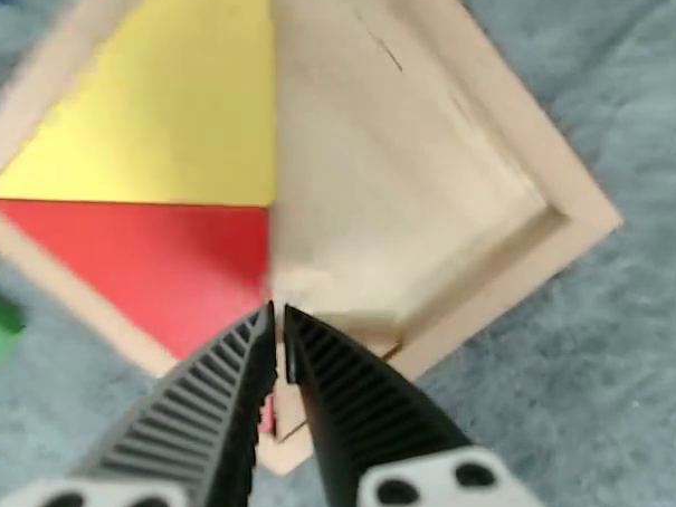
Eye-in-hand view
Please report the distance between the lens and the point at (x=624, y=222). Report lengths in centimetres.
I'd estimate 12.7 cm.
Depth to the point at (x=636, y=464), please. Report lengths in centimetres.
16.3 cm from the camera.
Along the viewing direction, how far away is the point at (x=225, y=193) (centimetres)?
11.9 cm, roughly.
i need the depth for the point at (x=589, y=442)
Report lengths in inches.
Roughly 6.2 in from the viewpoint.
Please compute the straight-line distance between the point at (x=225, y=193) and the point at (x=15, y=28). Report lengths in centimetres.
It comes to 5.8 cm.
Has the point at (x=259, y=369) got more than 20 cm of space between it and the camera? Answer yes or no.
no
